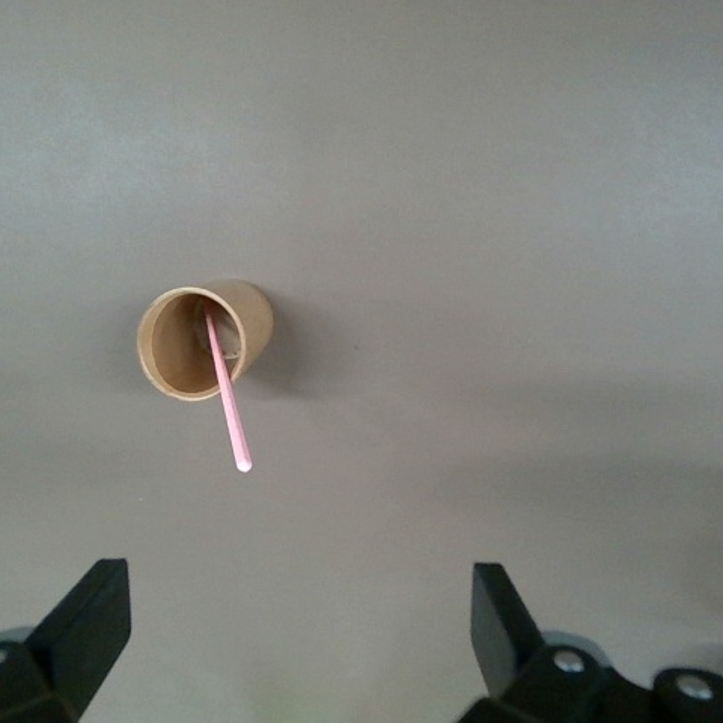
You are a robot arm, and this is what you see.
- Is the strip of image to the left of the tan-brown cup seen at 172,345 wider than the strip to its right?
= no
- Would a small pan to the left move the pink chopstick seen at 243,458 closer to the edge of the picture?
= no
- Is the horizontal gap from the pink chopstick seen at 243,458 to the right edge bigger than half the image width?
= yes
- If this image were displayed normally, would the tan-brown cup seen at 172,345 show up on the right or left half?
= left
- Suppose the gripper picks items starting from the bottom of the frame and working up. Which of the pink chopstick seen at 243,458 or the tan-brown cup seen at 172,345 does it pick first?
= the pink chopstick
